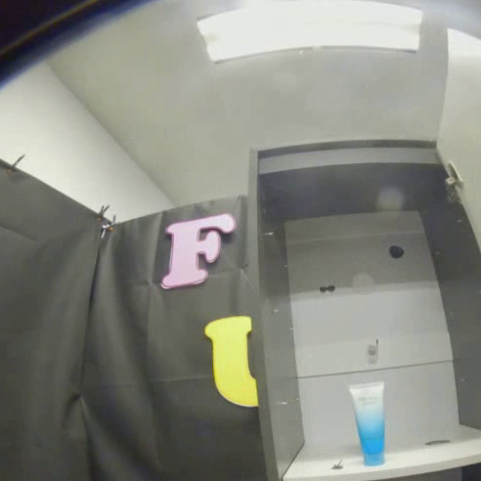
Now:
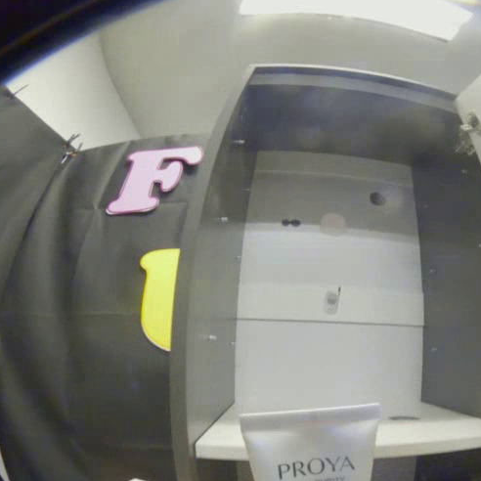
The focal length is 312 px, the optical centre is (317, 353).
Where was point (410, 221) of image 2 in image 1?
[428, 267]
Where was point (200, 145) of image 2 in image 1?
[231, 214]
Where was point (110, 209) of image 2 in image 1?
[165, 284]
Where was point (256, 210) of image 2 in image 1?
[296, 281]
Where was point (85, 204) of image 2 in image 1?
[140, 280]
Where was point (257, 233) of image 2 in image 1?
[301, 303]
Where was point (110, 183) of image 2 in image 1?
[157, 257]
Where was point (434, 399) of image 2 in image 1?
[468, 422]
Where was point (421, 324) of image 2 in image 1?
[451, 358]
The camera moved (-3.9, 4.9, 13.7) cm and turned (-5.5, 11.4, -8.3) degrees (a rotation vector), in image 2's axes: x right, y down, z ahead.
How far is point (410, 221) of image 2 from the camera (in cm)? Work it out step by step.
Match in image 1: (428, 267)
Lens distortion: too large to triangulate
Depth: about 63.2 cm
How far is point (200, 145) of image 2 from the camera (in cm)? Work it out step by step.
Match in image 1: (231, 214)
Lens distortion: too large to triangulate
Depth: about 85.4 cm
